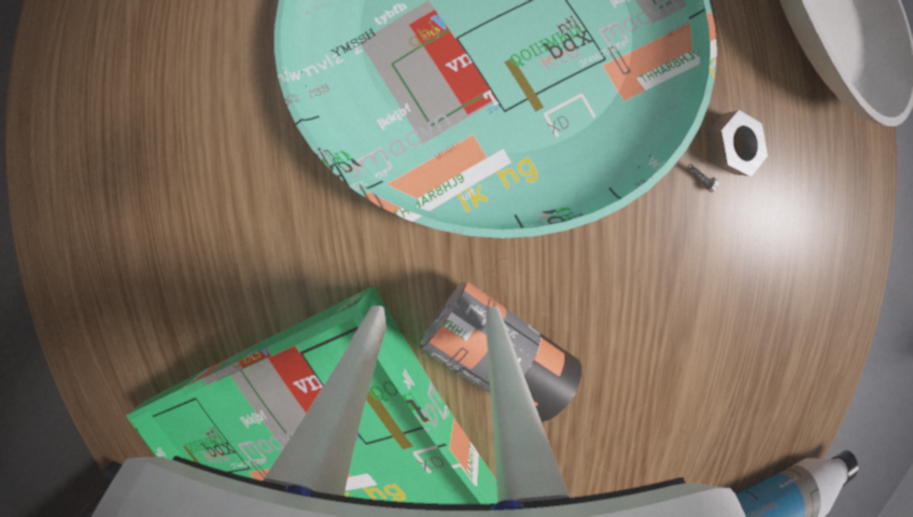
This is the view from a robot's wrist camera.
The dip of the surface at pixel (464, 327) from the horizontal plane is 24 deg.
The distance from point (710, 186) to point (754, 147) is 31 mm.
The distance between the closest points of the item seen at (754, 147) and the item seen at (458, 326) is 108 mm.
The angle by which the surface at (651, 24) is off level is 23 deg.
